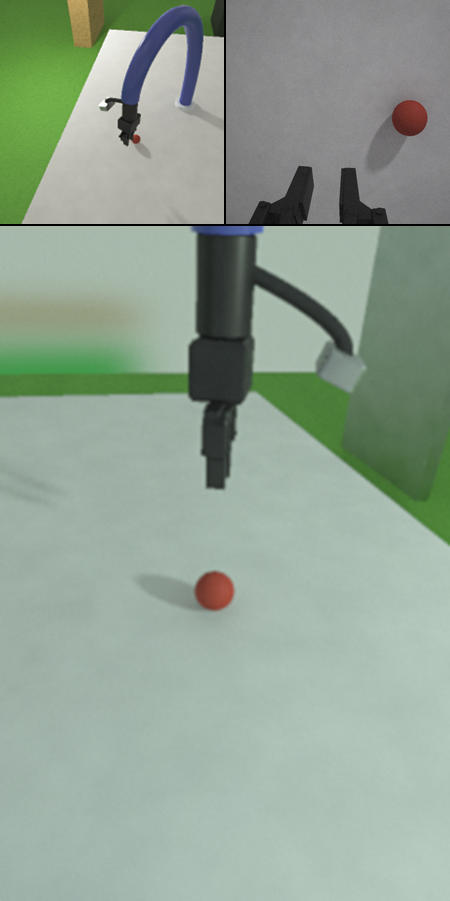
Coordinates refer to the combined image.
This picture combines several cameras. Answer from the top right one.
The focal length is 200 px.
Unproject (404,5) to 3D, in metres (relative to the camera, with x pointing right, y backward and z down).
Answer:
(0.069, -0.180, -0.113)

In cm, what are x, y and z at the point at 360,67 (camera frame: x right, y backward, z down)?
(2.4, -20.9, -4.8)

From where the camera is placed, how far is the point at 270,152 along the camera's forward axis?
0.848ft

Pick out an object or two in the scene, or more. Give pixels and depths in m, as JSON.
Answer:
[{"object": "ball", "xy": [409, 118], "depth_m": 0.188}]

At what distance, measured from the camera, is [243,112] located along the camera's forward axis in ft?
0.78

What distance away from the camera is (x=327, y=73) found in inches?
8.41

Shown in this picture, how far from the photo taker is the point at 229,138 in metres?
0.26

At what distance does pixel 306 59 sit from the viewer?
0.685 feet

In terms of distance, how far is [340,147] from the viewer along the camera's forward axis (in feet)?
0.81

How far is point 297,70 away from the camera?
21.4cm

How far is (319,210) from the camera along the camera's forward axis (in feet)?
0.98

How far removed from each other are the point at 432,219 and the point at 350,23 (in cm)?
35.5
